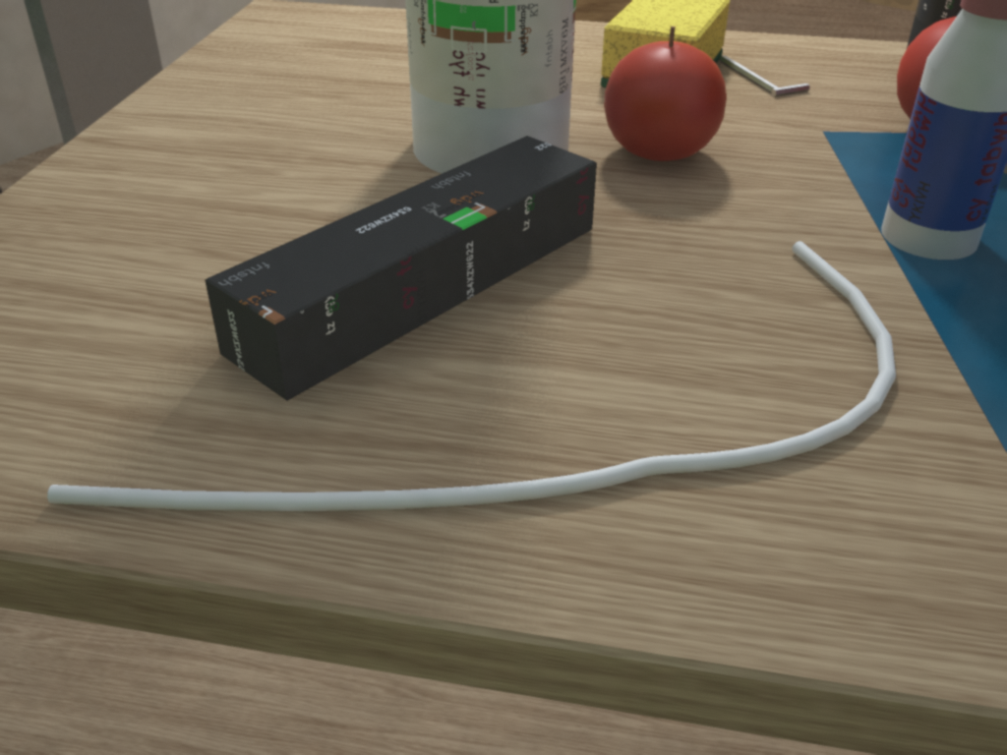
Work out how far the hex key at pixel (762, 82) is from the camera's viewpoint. I'd estimate 62.8 centimetres.
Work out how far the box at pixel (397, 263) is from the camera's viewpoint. I'd estimate 38.6 centimetres.
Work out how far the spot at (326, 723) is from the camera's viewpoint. I'd estimate 125.2 centimetres.
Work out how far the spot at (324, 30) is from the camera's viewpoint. I'd estimate 71.4 centimetres.
